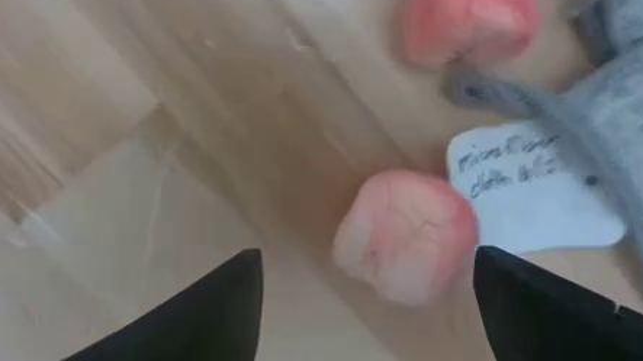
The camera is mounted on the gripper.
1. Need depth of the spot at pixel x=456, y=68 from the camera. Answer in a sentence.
I'd estimate 115 mm.
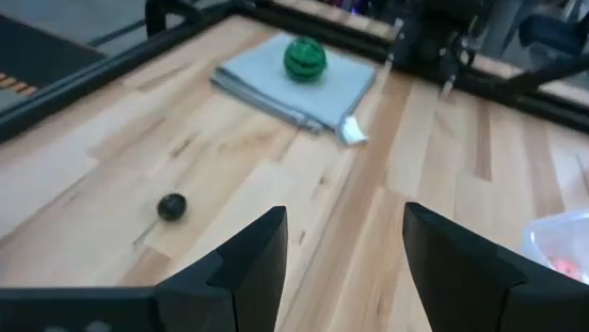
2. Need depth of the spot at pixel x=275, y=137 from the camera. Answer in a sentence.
I'd estimate 419 mm.
